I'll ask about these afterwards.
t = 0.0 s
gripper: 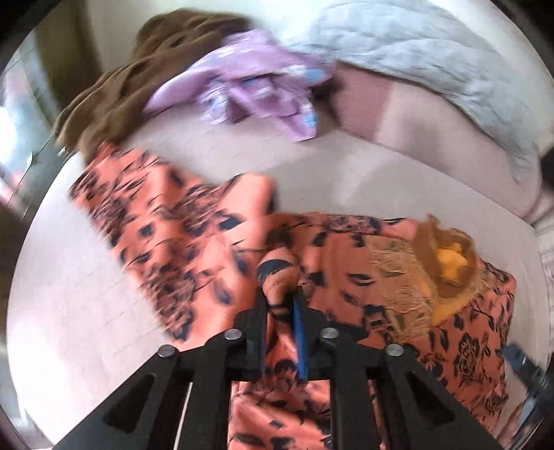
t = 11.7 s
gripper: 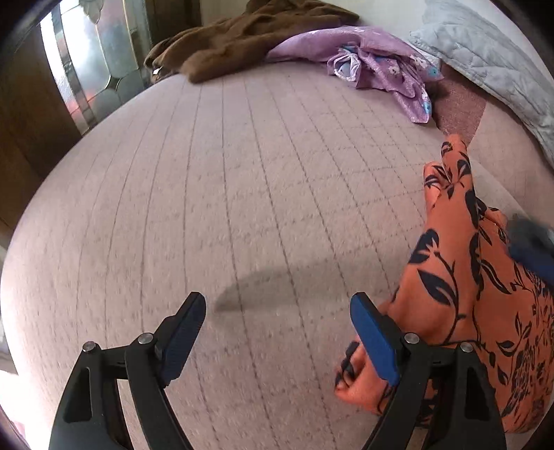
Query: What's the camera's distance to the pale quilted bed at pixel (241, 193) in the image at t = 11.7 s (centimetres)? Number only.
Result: 16.5
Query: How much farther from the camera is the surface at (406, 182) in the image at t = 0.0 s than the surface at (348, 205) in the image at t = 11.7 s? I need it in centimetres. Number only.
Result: 15.8
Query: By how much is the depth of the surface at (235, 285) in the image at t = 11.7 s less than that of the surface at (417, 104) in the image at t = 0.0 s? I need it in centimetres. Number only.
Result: 16.5
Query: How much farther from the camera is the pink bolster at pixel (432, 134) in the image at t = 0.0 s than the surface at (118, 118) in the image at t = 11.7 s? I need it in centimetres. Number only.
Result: 7.1
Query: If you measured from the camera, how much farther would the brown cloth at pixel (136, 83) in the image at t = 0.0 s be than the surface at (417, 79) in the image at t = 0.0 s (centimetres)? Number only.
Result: 4.1
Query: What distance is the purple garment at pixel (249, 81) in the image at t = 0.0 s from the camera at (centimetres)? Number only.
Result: 26.1
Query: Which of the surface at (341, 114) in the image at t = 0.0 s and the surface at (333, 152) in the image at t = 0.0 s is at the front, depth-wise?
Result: surface at (333, 152) in the image at t = 0.0 s
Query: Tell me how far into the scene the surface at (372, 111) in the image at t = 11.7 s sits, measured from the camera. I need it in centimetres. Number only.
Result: 25.6
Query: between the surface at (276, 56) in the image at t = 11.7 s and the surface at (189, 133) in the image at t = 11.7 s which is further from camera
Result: surface at (276, 56) in the image at t = 11.7 s
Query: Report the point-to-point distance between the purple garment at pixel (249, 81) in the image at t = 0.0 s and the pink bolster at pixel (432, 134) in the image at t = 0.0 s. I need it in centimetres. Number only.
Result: 36.1
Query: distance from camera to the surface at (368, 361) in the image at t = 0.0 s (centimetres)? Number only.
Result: 6.1
